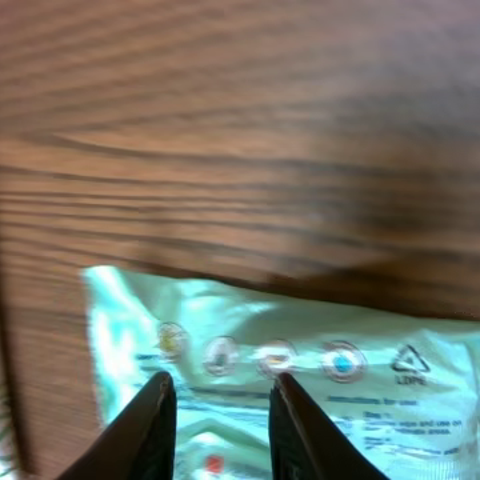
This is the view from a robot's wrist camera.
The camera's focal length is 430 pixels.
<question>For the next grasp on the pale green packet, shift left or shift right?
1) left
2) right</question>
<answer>2</answer>
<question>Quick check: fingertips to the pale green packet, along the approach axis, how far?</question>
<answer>2.2 cm</answer>
